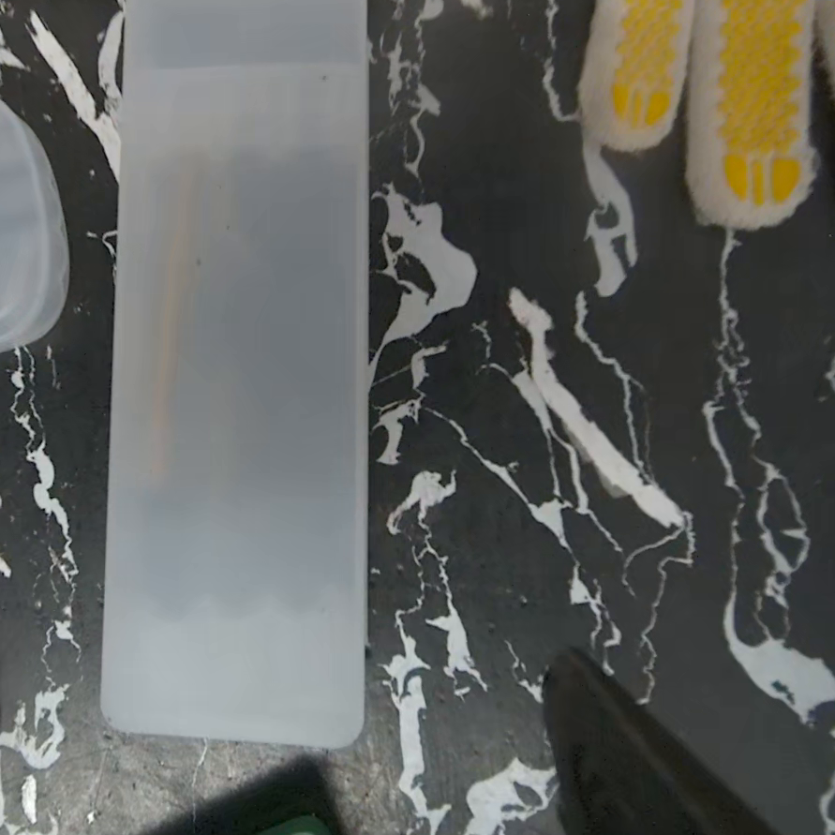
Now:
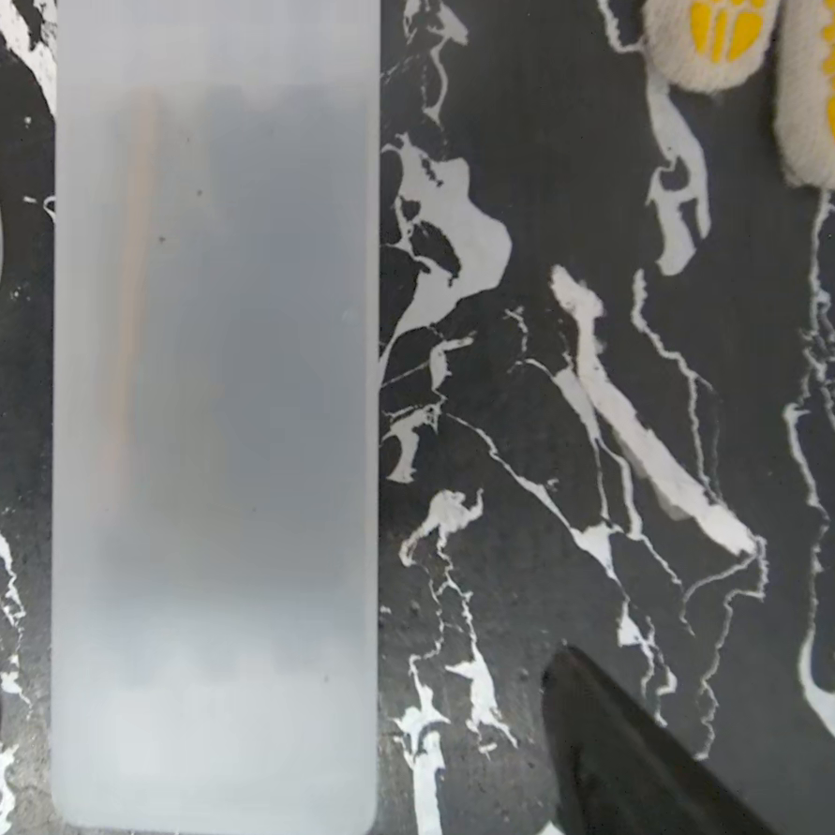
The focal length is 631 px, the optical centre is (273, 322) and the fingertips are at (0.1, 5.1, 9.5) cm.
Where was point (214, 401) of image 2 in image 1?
[236, 390]
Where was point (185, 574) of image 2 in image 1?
[211, 530]
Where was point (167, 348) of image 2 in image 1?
[200, 347]
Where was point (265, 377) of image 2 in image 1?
[276, 371]
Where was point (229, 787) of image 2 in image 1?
[242, 703]
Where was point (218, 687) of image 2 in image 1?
[236, 621]
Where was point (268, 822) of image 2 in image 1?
[273, 728]
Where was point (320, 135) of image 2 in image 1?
[320, 185]
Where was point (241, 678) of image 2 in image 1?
[254, 614]
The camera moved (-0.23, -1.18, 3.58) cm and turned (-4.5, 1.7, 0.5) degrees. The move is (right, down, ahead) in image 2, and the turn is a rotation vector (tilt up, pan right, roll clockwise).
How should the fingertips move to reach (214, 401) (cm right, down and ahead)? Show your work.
Same point in image 1: (236, 390)
Lens distortion: small
Without the rotation = (236, 390) rotated by (4.5, -1.7, -0.5) degrees = (218, 341)
Shift in y = 341 - 401 = -60 px
Pixels from centre = 341 - 322 = 19 px
Depth = (focal length * move down - pixels from centre * move ahead) / shift = (631 * (-1.18) - 19 * 3.58) / (-60) = (-744.58 - 68.02) / (-60) = -812.6 / (-60) = 13.5 cm
Right of the camera = (x - centre x) * depth / focal length = (214 - 273) * 13.5 / 631 = -1.3 cm
Down from the camera = (y - centre y) * depth / focal length = (401 - 322) * 13.5 / 631 = 1.7 cm
From the fingertips = (right, down, depth) - fingertips = (-1.3, 1.7, 13.5) - (0.1, 5.1, 9.5) = (-1.4, -3.4, 4.0) cm
Would the fingertips close on that exact spot? no
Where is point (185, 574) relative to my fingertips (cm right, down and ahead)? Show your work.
Same point in image 1: (211, 530)
Lens distortion: small
Without the rotation = (211, 530) rotated by (4.5, -1.7, -0.5) degrees = (195, 478)
Shift in y = 478 - 574 = -96 px
Pixels from centre = 478 - 322 = 156 px
Depth = (focal length * move down - pixels from centre * move ahead) / shift = (631 * (-1.18) - 156 * 3.58) / (-96) = (-744.58 - 558.48) / (-96) = -1303.06 / (-96) = 13.6 cm
Right of the camera ≈ -1.9 cm
Down from the camera ≈ 5.0 cm
From the fingertips = (right, down, depth) - fingertips = (-1.9, 5.0, 13.6) - (0.1, 5.1, 9.5) = (-2.0, -0.1, 4.1) cm
Would the fingertips close on that exact spot? no
